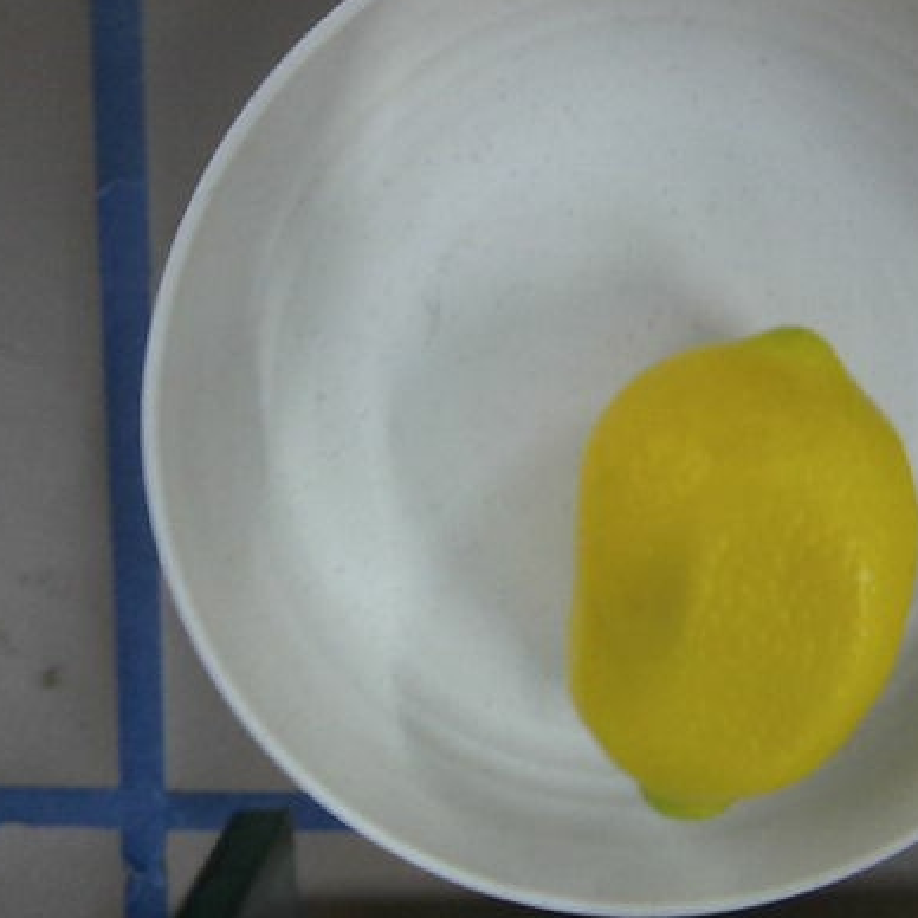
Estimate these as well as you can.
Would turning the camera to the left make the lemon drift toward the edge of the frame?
yes

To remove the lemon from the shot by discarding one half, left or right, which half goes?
right

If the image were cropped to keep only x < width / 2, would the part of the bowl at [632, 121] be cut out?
yes

